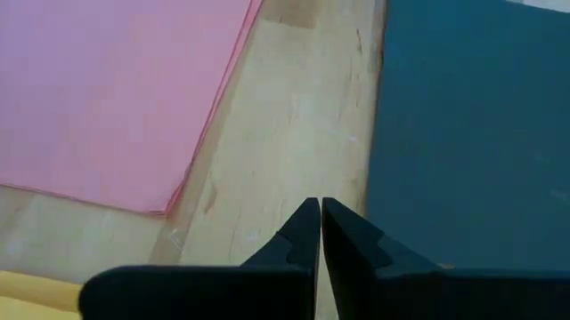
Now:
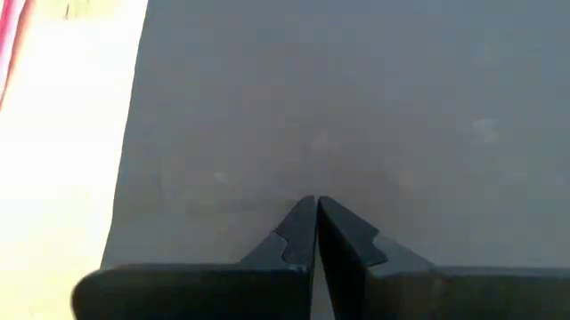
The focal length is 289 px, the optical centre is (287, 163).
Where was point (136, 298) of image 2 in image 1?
on the gripper
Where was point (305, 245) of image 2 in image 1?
on the gripper
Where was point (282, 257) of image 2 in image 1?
on the gripper
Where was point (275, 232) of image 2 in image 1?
on the gripper
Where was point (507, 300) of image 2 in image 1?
on the gripper
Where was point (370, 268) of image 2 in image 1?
on the gripper
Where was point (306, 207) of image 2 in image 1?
on the gripper
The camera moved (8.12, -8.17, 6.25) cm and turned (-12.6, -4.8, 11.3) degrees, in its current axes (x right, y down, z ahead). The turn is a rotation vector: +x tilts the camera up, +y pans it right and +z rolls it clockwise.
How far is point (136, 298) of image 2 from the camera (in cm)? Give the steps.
In image 1: it moves with the camera, so can't triangulate
Depth ≈ 3.5 cm
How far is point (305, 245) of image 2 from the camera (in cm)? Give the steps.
In image 1: it moves with the camera, so can't triangulate
Depth ≈ 6.7 cm
